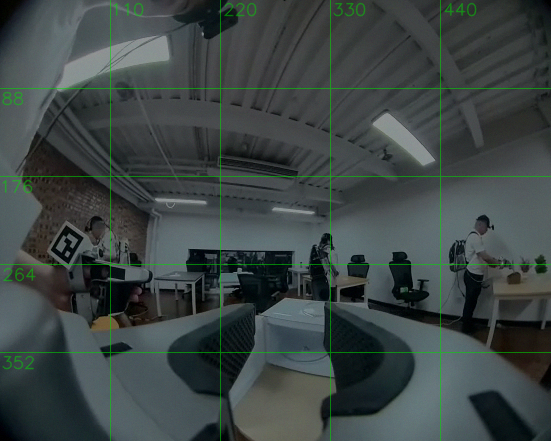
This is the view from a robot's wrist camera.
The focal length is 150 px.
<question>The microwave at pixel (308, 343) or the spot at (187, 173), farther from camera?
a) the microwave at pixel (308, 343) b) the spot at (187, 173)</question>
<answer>b</answer>
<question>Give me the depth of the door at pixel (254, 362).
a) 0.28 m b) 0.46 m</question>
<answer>b</answer>
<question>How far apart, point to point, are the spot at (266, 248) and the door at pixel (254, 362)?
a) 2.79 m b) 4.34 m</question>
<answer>b</answer>
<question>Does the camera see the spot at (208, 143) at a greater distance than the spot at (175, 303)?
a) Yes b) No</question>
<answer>b</answer>
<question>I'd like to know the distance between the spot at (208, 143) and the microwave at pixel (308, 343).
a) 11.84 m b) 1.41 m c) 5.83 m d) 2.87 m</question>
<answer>d</answer>
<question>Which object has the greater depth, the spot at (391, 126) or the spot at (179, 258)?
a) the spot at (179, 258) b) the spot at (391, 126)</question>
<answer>a</answer>
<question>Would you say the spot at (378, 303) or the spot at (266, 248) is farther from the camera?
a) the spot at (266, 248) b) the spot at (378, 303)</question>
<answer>a</answer>
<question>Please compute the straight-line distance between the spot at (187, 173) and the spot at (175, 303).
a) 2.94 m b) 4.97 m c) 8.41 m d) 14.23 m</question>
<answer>a</answer>
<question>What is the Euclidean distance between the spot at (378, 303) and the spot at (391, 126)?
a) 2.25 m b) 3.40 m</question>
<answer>b</answer>
